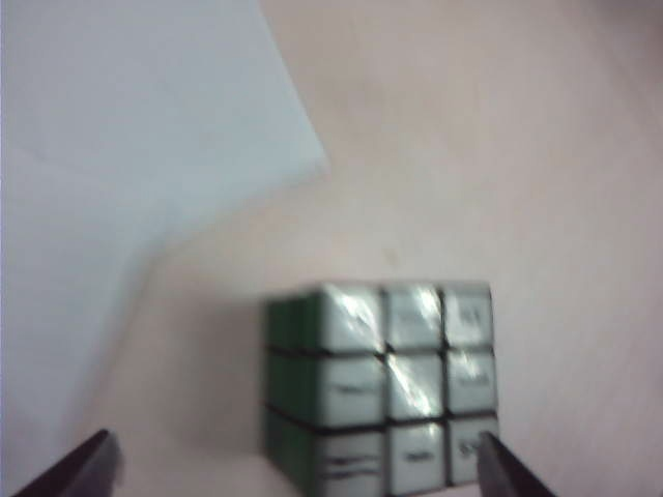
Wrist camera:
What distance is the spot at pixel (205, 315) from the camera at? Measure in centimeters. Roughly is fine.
17 centimeters.
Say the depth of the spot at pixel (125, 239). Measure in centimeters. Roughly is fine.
16 centimeters.
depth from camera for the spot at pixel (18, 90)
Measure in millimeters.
156 millimeters.
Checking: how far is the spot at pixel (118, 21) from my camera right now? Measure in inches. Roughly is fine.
7 inches.
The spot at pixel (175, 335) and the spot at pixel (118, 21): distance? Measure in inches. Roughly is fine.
5 inches.
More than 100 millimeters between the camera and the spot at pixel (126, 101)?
Yes.
